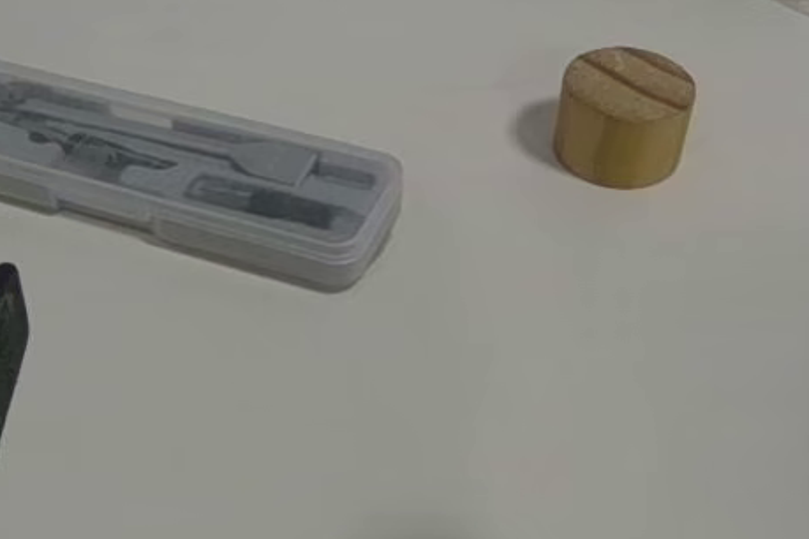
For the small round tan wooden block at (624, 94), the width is 3.0 cm.
